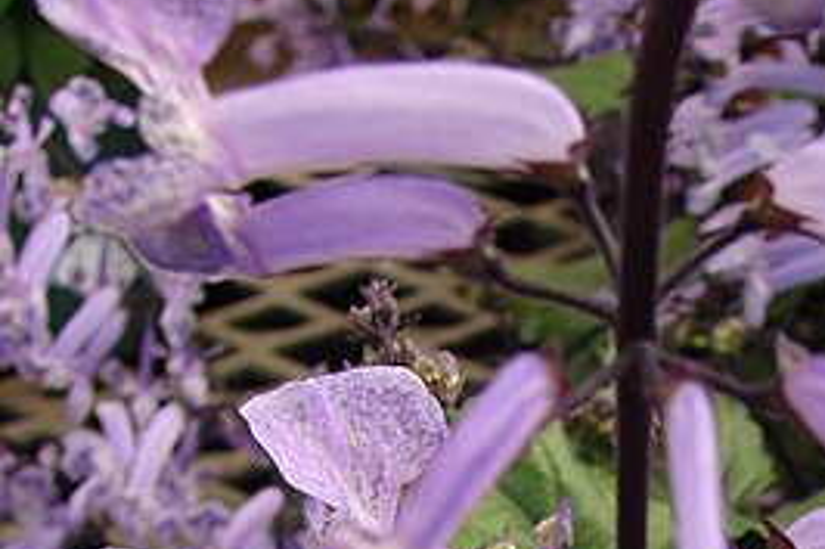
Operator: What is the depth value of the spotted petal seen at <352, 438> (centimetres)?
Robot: 17.8cm
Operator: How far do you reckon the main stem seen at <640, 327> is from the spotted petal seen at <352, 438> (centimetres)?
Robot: 2.6cm
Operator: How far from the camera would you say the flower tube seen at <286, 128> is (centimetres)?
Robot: 15.5cm
